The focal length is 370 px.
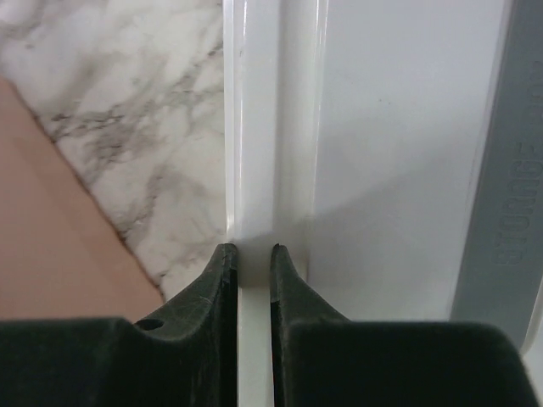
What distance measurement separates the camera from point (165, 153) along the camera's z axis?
26.5 centimetres

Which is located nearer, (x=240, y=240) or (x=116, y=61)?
(x=240, y=240)

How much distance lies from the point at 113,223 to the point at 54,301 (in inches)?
3.77

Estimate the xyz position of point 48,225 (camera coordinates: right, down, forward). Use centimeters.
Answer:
(-14.6, 1.4, 23.9)

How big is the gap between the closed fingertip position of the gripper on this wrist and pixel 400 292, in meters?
0.06

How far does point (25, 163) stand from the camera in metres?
0.26

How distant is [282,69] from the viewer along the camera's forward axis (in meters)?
0.12

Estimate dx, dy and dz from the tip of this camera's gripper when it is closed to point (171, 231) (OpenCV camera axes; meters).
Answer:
(-0.069, 0.001, 0.125)

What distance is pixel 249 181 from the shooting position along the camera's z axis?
0.428 feet

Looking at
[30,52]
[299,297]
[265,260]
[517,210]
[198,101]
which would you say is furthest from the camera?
[30,52]

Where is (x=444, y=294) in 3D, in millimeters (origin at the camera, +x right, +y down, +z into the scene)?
(72, 38, 152)

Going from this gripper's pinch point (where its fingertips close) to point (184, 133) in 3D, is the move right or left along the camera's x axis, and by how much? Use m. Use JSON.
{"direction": "left", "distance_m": 0.055}

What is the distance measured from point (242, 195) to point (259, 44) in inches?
2.00

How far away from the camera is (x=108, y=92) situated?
0.896 feet

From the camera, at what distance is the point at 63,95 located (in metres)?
0.29

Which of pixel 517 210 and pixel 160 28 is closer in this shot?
pixel 517 210

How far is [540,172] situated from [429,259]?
0.176ft

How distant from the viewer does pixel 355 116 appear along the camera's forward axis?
0.435 ft

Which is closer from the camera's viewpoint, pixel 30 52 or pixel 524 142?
pixel 524 142

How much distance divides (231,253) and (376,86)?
78mm

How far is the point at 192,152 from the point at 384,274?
16.2 centimetres

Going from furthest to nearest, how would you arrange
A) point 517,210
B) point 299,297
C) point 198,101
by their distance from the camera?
point 198,101, point 517,210, point 299,297

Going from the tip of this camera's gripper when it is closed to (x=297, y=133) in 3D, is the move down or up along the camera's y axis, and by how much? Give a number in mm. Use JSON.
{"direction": "up", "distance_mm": 45}

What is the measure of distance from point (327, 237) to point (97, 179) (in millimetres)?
219

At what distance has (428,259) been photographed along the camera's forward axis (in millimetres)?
148

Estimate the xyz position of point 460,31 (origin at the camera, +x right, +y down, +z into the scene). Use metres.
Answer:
(0.065, -0.060, 0.127)

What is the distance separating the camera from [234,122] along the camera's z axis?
126 millimetres
